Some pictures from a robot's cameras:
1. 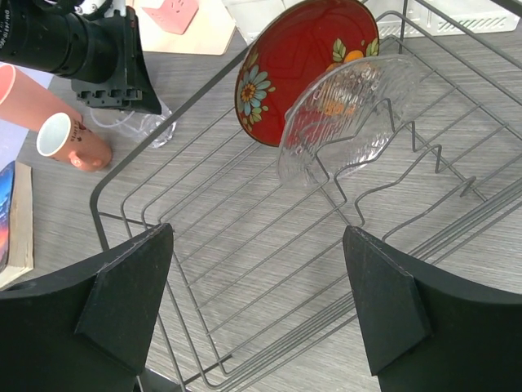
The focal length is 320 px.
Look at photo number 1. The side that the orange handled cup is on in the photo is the left.
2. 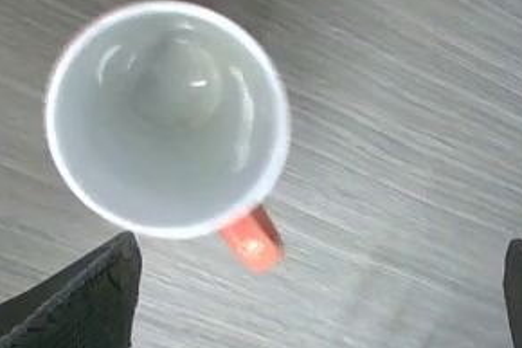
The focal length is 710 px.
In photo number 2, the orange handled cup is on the left.
